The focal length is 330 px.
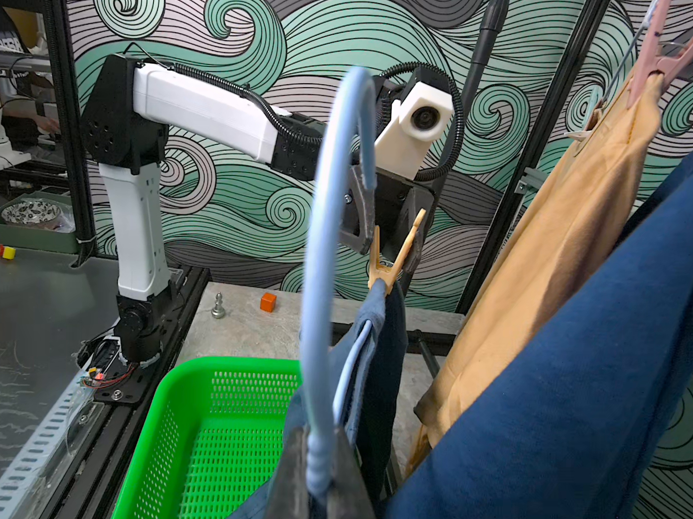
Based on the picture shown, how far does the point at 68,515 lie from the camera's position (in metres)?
0.375

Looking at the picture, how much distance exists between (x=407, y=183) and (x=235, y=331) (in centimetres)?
53.1

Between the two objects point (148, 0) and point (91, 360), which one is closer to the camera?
point (91, 360)

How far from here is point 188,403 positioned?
0.485 meters

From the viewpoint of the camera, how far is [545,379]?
0.465ft

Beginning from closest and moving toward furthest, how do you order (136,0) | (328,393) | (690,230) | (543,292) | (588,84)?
(328,393)
(690,230)
(543,292)
(136,0)
(588,84)

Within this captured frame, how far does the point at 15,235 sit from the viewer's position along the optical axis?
0.714 meters

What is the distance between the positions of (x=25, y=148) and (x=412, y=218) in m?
1.450

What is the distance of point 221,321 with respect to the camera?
71.7 cm

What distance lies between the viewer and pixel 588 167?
0.193 meters

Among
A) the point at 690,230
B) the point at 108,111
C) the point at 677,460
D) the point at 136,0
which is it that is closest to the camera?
the point at 690,230

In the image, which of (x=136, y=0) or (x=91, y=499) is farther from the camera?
(x=136, y=0)

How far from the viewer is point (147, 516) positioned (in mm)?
354

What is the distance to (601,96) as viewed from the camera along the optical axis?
66.9cm

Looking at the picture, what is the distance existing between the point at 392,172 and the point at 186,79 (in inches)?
9.92

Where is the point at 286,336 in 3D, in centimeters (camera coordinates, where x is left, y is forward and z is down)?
(13.5, 73.1, 15.9)

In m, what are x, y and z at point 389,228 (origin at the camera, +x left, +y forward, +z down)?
(-0.040, 0.327, -0.028)

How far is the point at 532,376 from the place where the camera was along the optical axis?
0.144 metres

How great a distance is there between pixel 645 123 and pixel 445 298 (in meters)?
0.834

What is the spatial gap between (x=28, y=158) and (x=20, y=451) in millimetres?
1062

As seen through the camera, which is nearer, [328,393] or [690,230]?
[328,393]

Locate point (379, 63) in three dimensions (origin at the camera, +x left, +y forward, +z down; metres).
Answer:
(-0.063, 0.675, -0.367)

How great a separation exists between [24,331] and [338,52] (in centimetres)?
76.6
